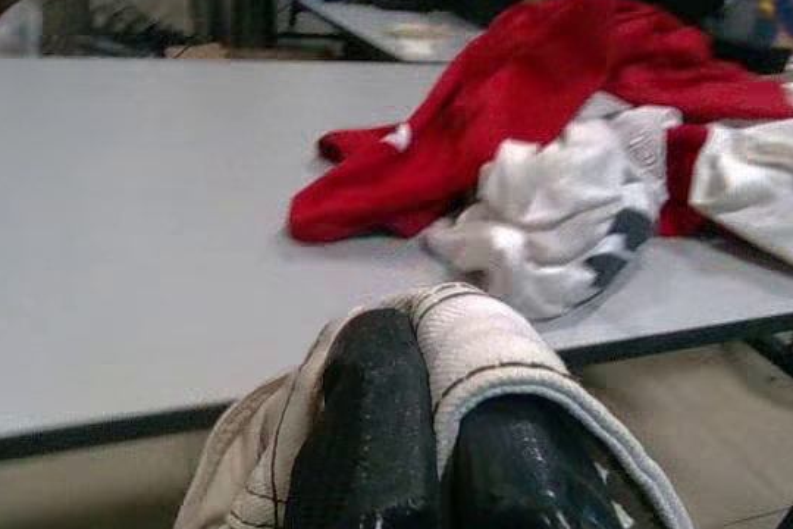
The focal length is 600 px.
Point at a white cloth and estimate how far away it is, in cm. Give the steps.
Pixel: (542, 241)
Opposite edges: (507, 140), (633, 252)
Apparent size = √((633 − 507)² + (252 − 140)²) = 169 px
Physical size ≈ 10.3 cm
Distance = focal length × physical size / apparent size = 600 × 10.3 / 169 = 36.6 cm
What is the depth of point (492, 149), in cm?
40.1
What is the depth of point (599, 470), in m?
0.066
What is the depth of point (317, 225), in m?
0.394
